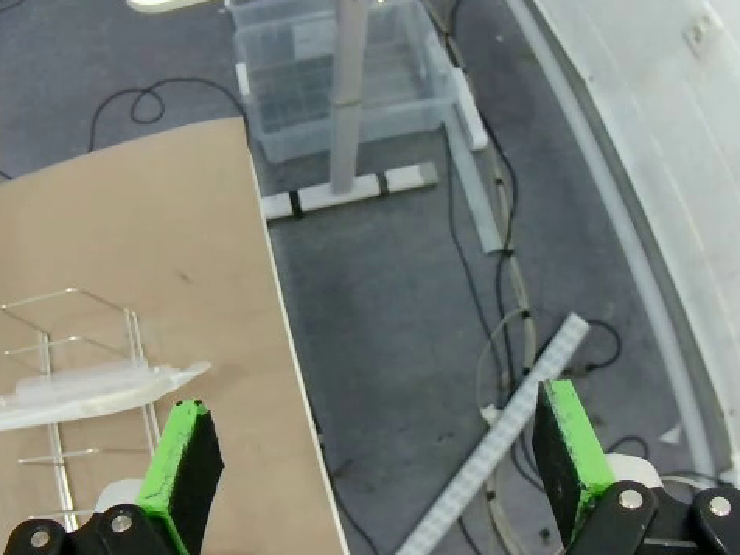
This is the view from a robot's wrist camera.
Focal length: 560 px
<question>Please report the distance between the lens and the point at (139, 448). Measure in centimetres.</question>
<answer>The camera is 40.7 cm from the point at (139, 448).</answer>
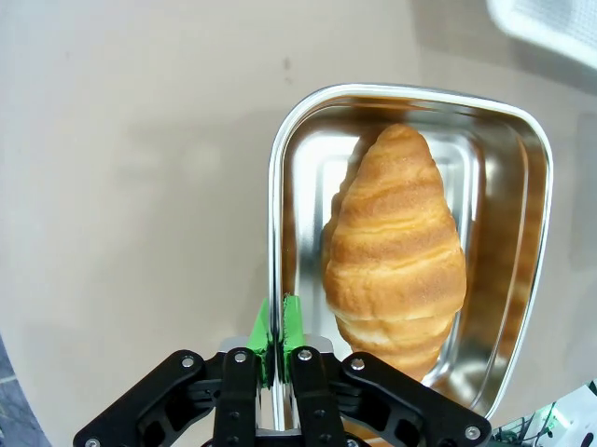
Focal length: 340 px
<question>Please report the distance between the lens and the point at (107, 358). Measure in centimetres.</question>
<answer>The camera is 26.8 cm from the point at (107, 358).</answer>
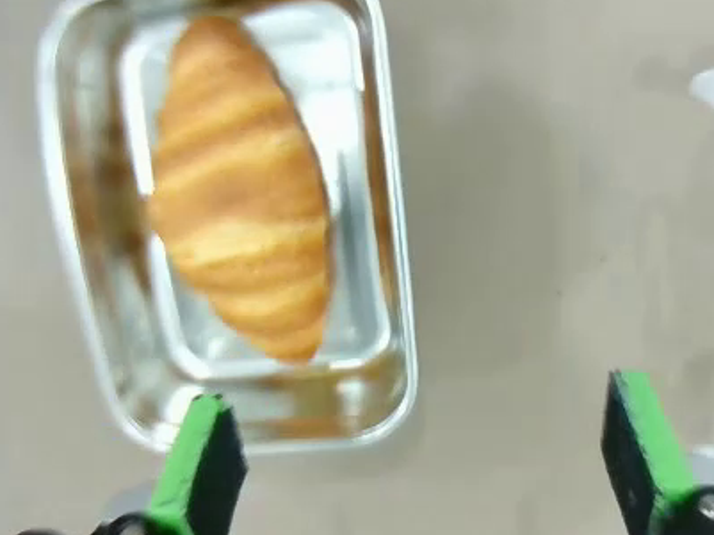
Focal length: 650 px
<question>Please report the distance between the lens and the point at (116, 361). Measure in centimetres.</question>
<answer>The camera is 29.1 cm from the point at (116, 361).</answer>
